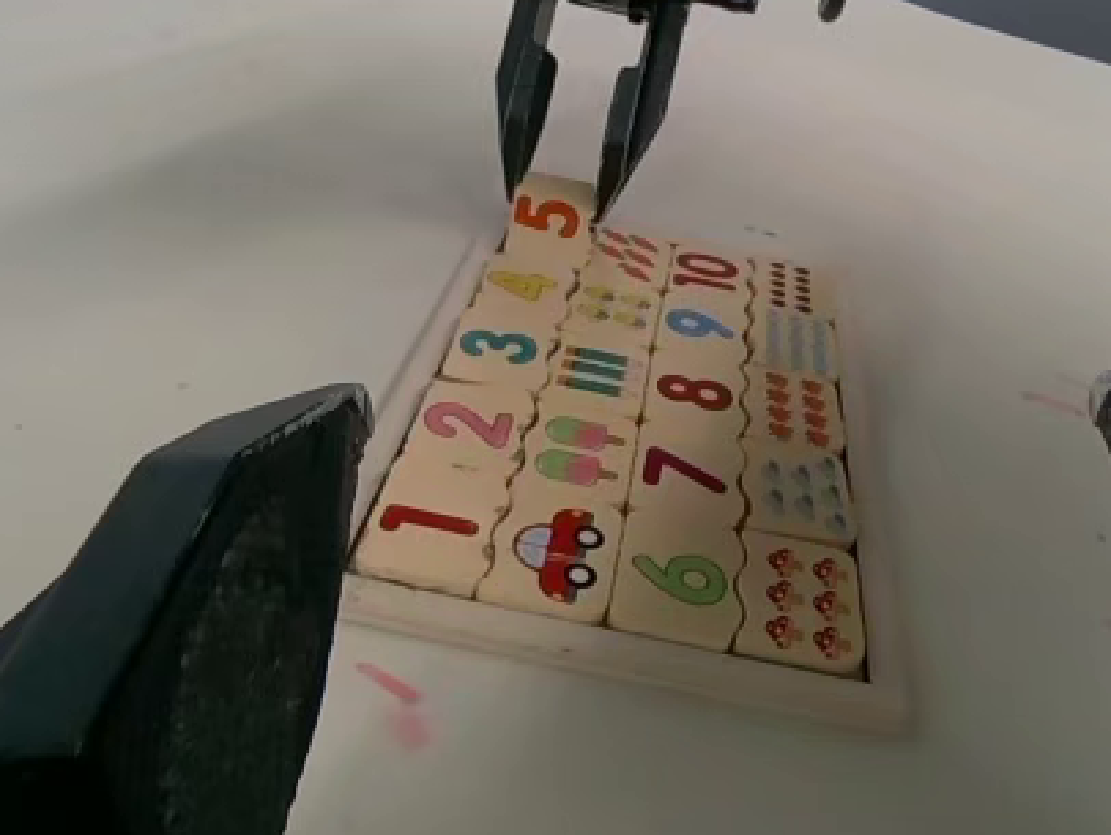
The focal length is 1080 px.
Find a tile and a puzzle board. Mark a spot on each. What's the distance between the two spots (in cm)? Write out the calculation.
Tile: pixel (674, 592), depth ≈ 23.3 cm
Puzzle board: pixel (614, 466), depth ≈ 26.6 cm
Gap across the image ≈ 2.6 cm
Depth gap = 26.6 - 23.3 = 3.3 cm
Straight-line distance = √(gap across the image² + depth gap²) = √(2.6² + 3.3²) = 4.2 cm
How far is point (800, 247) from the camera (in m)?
0.402
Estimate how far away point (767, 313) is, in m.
0.347
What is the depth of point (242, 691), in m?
0.071
